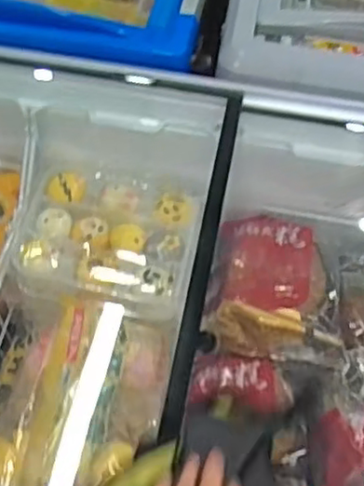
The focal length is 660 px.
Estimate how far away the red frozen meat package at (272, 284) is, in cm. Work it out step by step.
Opposite edges: (263, 214), (263, 356)
True span ≈ 19.7 cm
Apparent span = 356 - 214 = 142 px
Depth = focal length · true span / apparent span = 660 · 19.7 / 142 = 91.6 cm
